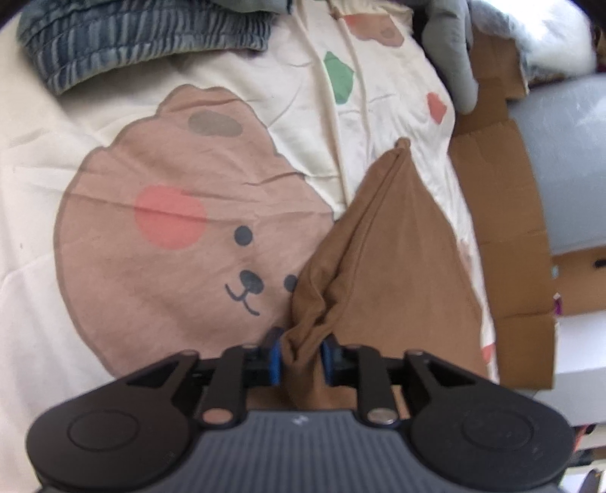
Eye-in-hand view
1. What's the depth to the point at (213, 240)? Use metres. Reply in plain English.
I'd say 0.137 m.
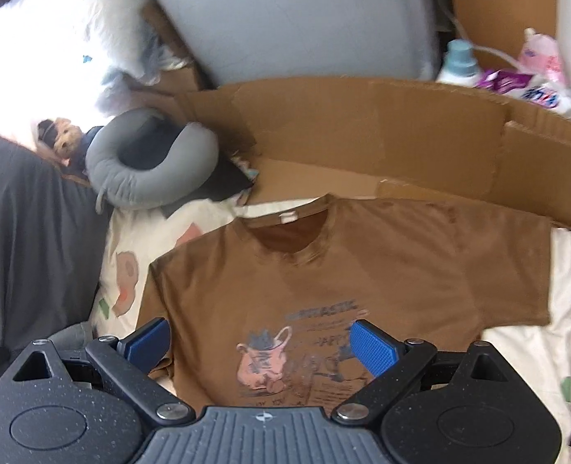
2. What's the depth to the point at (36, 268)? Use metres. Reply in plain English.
I'd say 0.477 m.
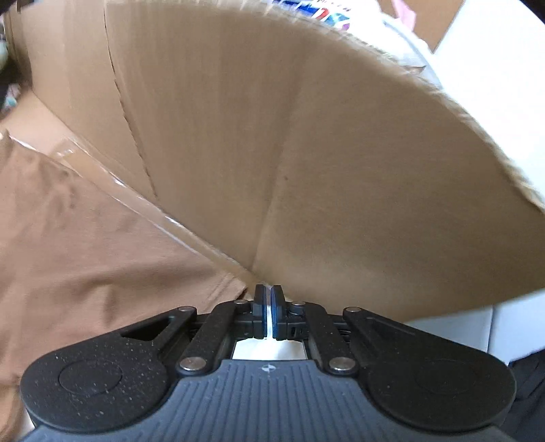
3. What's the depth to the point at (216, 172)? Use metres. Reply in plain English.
I'd say 0.135 m.
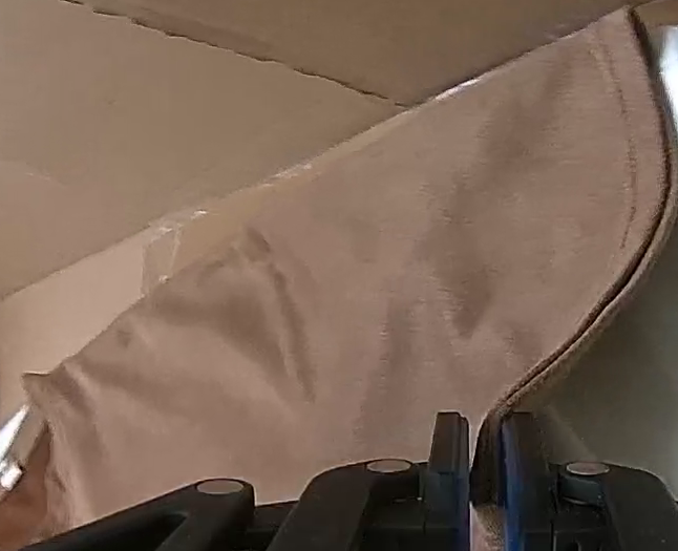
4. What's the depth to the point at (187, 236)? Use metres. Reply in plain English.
I'd say 0.454 m.
